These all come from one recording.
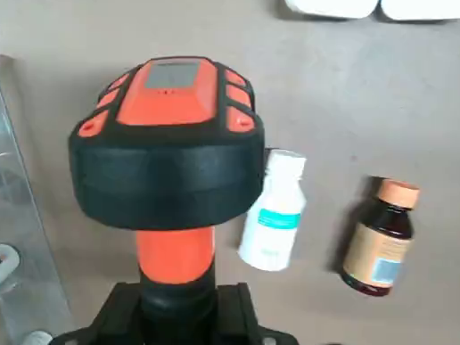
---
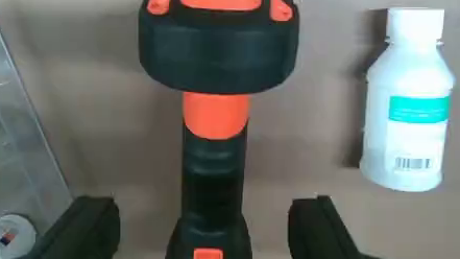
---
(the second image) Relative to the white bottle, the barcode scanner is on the left in the image.
